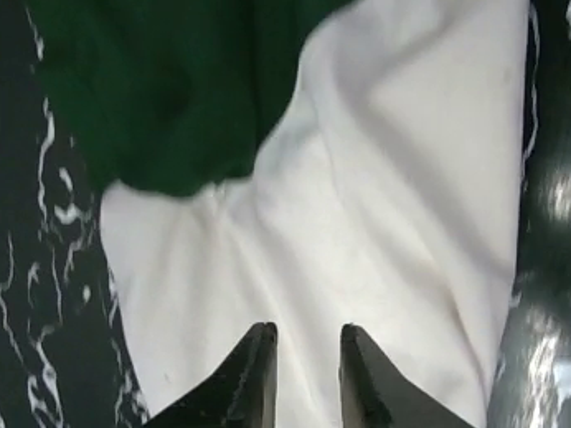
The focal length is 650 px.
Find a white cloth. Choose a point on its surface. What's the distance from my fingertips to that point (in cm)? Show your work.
Where the fingertips would meet: at (304, 341), depth ~ 14.9 cm
White cloth: at (373, 220), depth ~ 30.1 cm
Ahead = object depth - fingertip depth = 30.1 - 14.9 = 15.2 cm
Right of the fingertips ~ 3.1 cm
Down from the fingertips ~ -3.6 cm
Distance = sqrt(ahead**2 + right**2 + down**2) = sqrt(15.2**2 + 3.1**2 + (-3.6)**2) = 15.9 cm
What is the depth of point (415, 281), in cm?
30.3
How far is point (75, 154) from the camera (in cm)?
36.4
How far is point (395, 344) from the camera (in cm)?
31.5
